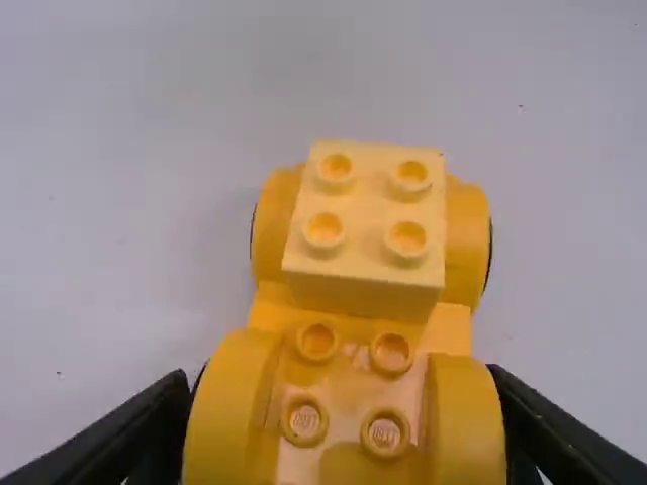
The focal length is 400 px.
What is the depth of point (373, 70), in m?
0.172
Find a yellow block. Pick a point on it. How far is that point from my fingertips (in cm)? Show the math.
Where the fingertips would meet: at (334, 389), depth: about 9.5 cm
Yellow block: at (365, 253), depth: about 8.0 cm
Forward = object depth - fingertip depth = 8.0 - 9.5 = -1.5 cm
Right of the fingertips: about 0.6 cm
Down from the fingertips: about -3.3 cm
Total distance = sqrt(forward^2 + right^2 + down^2) = sqrt((-1.5)^2 + 0.6^2 + (-3.3)^2) = 3.7 cm
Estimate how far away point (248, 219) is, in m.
0.131
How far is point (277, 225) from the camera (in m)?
0.095
